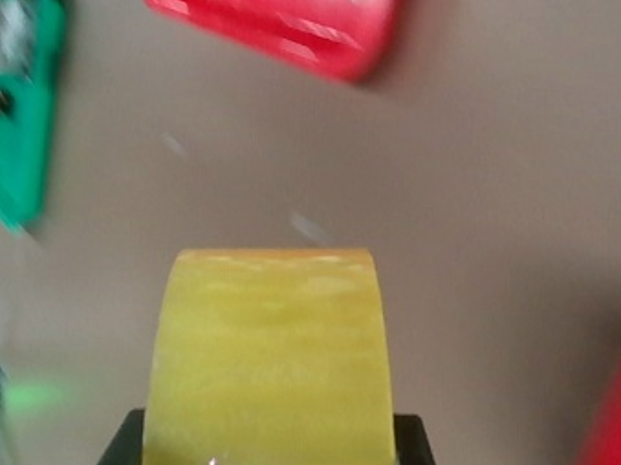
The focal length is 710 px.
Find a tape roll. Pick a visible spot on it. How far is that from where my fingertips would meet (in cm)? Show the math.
Where the fingertips would meet: pixel (280, 451), depth: about 16.4 cm
Tape roll: pixel (268, 432), depth: about 13.4 cm
Forward = object depth - fingertip depth = 13.4 - 16.4 = -3.0 cm
Right of the fingertips: about 0.0 cm
Down from the fingertips: about -1.4 cm
Distance = sqrt(forward^2 + right^2 + down^2) = sqrt((-3.0)^2 + 0.0^2 + (-1.4)^2) = 3.3 cm
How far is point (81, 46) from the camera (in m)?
0.832
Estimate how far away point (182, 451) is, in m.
0.134
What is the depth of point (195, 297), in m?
0.153
